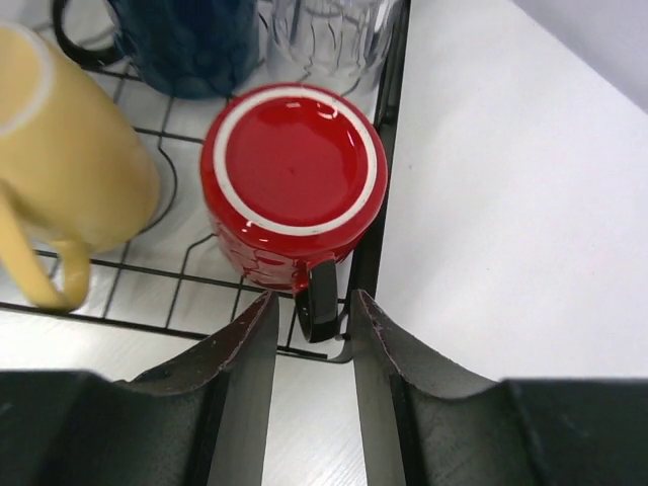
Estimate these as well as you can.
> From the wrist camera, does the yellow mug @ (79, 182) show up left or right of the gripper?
The lateral correction needed for the yellow mug @ (79, 182) is to the left.
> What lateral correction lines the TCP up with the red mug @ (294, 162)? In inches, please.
Taken left-right from the claw, the red mug @ (294, 162) is located 0.3 inches to the left.
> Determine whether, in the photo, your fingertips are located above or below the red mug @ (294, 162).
In the photo, the fingertips are below the red mug @ (294, 162).
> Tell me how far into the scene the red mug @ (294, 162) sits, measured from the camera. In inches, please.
The red mug @ (294, 162) is at a depth of 6.6 inches.
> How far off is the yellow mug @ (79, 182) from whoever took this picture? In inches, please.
The distance between the camera and the yellow mug @ (79, 182) comes out to 6.7 inches.
